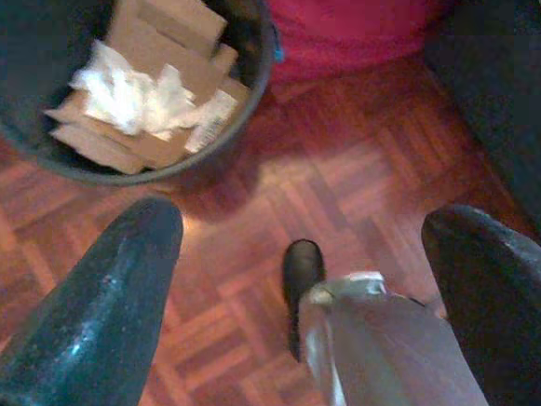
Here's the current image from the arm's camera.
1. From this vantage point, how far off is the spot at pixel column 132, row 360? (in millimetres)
The spot at pixel column 132, row 360 sits about 67 mm away.
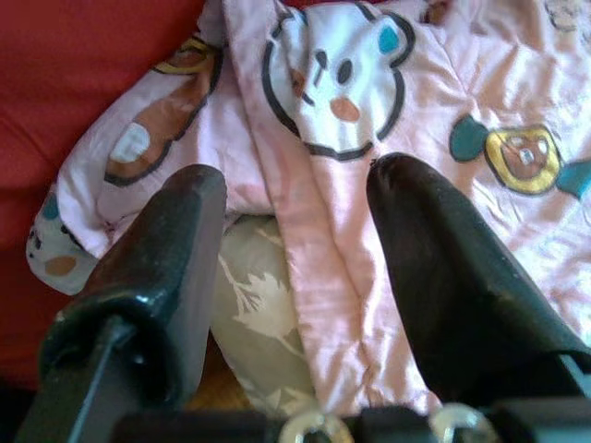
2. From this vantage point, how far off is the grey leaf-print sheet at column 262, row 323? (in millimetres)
The grey leaf-print sheet at column 262, row 323 sits about 337 mm away.
